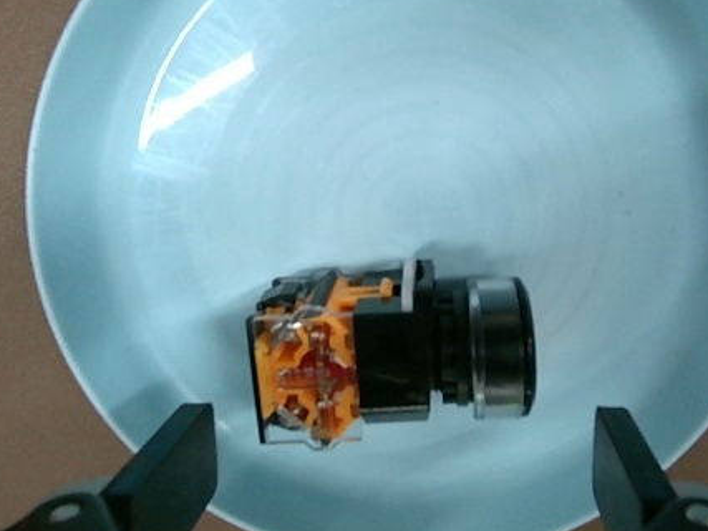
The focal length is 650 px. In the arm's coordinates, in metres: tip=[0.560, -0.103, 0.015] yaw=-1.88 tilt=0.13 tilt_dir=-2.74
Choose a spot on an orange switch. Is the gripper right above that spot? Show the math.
Orange switch: at (390, 357)
Where the gripper would land: (402, 405)
Gap right in the image ≈ -0.002 m
Gap up in the image ≈ 0.029 m
Image right, in the arm's axes = (cos(yaw), sin(yaw)) = (cos(-1.88), sin(-1.88)) = (-0.304, -0.953)
Image up, in the arm's axes = (-sin(yaw), cos(yaw)) = (0.953, -0.304)
Move = gap right · image right + gap up · image up = -0.002 · (-0.304, -0.953) + 0.029 · (0.953, -0.304) = (0.028, -0.007) m
Goal = tip + move = (0.560, -0.103) + (0.028, -0.007) = (0.588, -0.110) m
Distance to move = √(0.028² + (-0.007)²) = 0.029 m
Lined up (within 0.02 m)? 0.029 ≥ 0.02, so no
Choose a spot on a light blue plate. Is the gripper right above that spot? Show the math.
Light blue plate: at (407, 42)
Where the gripper would land: (402, 405)
Gap right in the image ≈ 0.005 m
Gap up in the image ≈ 0.100 m
Image right, in the arm's axes = (cos(yaw), sin(yaw)) = (cos(-1.88), sin(-1.88)) = (-0.304, -0.953)
Image up, in the arm's axes = (-sin(yaw), cos(yaw)) = (0.953, -0.304)
Move = gap right · image right + gap up · image up = 0.005 · (-0.304, -0.953) + 0.100 · (0.953, -0.304) = (0.094, -0.035) m
Goal = tip + move = (0.560, -0.103) + (0.094, -0.035) = (0.654, -0.138) m
Distance to move = √(0.094² + (-0.035)²) = 0.100 m
Lined up (within 0.02 m)? 0.100 ≥ 0.02, so no
